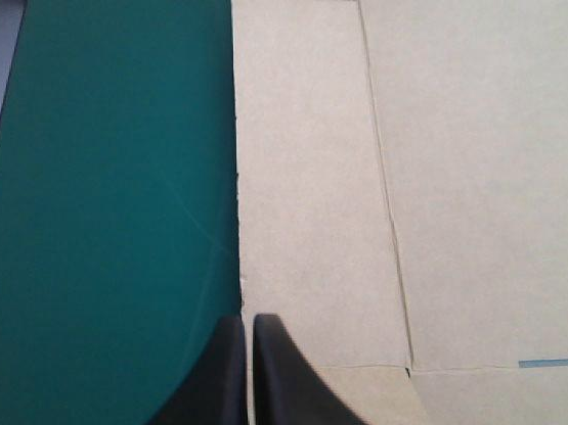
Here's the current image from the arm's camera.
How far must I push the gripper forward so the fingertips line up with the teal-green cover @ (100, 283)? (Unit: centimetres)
21.5
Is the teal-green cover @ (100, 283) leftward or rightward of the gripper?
left
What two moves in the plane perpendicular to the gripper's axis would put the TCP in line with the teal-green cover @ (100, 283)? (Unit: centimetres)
left by 9.9, down by 9.5
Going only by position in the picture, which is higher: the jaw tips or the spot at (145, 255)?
the spot at (145, 255)
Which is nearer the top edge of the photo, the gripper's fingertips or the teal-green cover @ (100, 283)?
the teal-green cover @ (100, 283)
